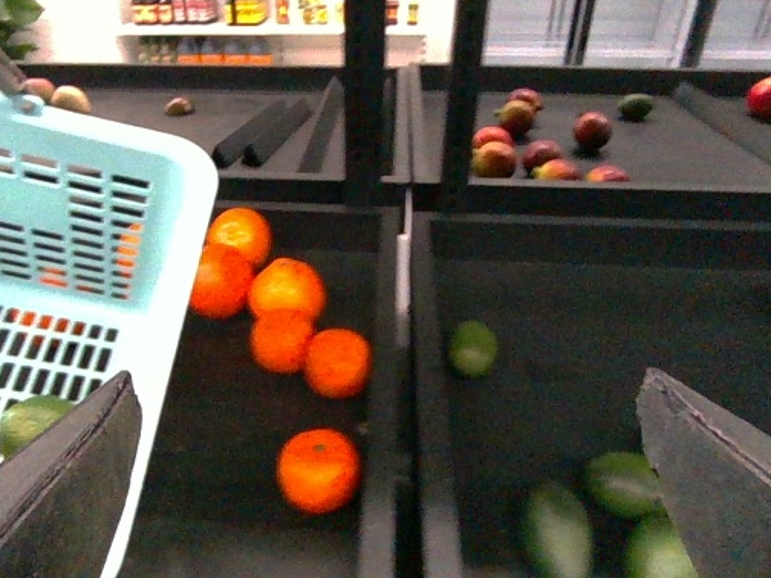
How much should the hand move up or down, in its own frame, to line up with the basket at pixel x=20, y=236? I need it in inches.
In the gripper's frame, the vertical correction needed to align with the basket at pixel x=20, y=236 is 6.0 inches down.
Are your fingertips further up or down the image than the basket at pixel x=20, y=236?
The fingertips are further down in the image.
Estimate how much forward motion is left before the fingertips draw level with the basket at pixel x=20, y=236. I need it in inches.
Along the tool axis, the basket at pixel x=20, y=236 sits beyond the tool tip by 13.0 inches.
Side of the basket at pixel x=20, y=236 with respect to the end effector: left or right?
Compared with the jaws, the basket at pixel x=20, y=236 is off to the left.
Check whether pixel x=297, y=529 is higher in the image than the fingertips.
No.
